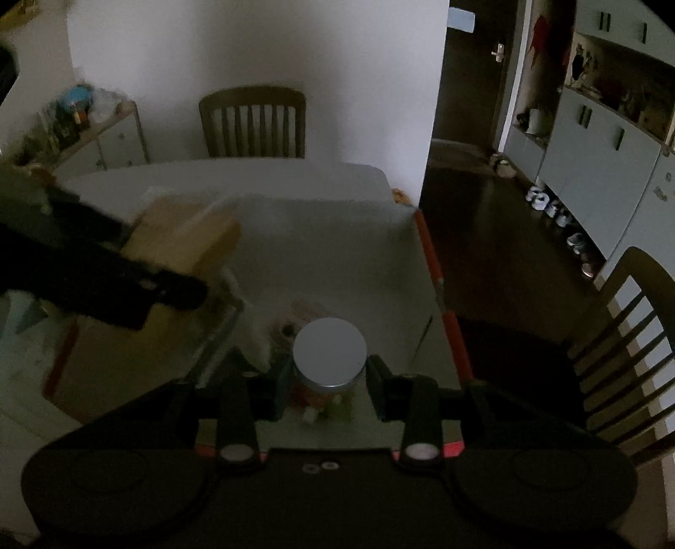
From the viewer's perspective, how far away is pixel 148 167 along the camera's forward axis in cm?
58.4

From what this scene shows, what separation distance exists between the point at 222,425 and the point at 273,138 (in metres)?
1.28

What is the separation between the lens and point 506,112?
2178mm

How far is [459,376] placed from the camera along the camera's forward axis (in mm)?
169

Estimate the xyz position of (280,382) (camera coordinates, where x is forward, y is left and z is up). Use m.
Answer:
(0.113, 0.019, -0.035)

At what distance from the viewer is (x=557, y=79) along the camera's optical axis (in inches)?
62.08

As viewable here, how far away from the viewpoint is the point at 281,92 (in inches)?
39.14

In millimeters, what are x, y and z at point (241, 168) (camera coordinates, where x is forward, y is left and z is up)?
(554, 171, 231)

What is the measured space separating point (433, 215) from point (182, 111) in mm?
1472

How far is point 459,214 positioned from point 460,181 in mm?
487

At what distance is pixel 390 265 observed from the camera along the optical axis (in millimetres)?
322

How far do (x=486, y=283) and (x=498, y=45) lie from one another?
2.24m

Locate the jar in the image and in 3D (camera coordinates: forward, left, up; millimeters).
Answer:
(326,372), at (143, 2, -38)

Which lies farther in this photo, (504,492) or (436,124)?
(436,124)

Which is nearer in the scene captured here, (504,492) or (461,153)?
(504,492)

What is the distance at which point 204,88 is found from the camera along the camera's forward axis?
101.5cm

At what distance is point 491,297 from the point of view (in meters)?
1.37

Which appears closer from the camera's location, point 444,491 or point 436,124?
point 444,491
